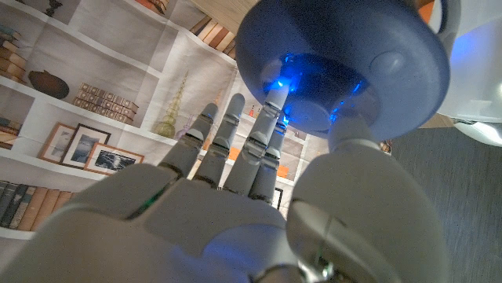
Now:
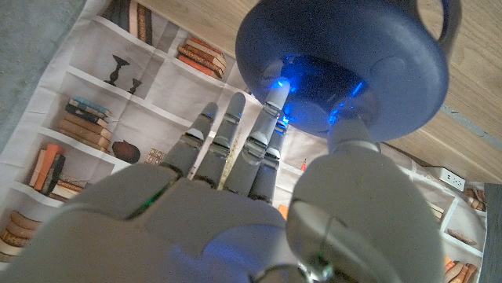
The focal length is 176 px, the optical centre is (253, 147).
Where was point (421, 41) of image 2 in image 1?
moved
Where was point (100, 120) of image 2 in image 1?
[6, 43]
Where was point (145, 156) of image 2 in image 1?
[76, 91]
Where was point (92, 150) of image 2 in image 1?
[1, 79]
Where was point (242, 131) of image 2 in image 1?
[189, 74]
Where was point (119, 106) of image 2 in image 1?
[33, 29]
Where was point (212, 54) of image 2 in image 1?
out of view
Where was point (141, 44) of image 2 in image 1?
out of view
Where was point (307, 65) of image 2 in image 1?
moved
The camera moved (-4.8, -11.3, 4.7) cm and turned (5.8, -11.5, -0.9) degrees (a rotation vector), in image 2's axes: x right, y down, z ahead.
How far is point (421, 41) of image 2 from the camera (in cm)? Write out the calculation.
Match in image 1: it moved, so can't triangulate
Depth by eye ≈ 8.7 cm
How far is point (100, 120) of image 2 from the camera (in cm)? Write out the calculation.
Match in image 1: (6, 43)
Lens distortion: small, but non-square pixels can throw off triangulation
Depth by eye ≈ 48.0 cm
